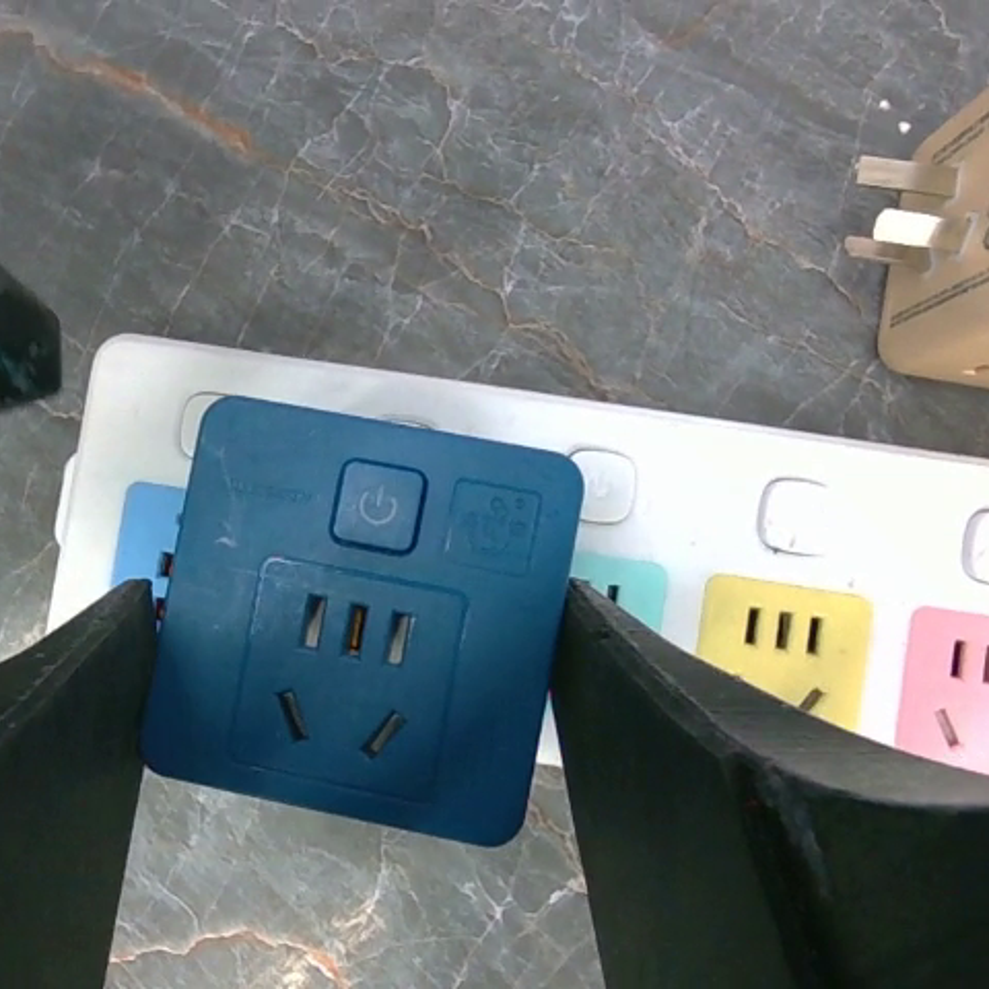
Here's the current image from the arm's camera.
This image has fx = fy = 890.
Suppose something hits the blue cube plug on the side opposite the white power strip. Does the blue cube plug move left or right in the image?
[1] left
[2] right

[2]

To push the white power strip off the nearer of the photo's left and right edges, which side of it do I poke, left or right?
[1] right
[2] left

[2]

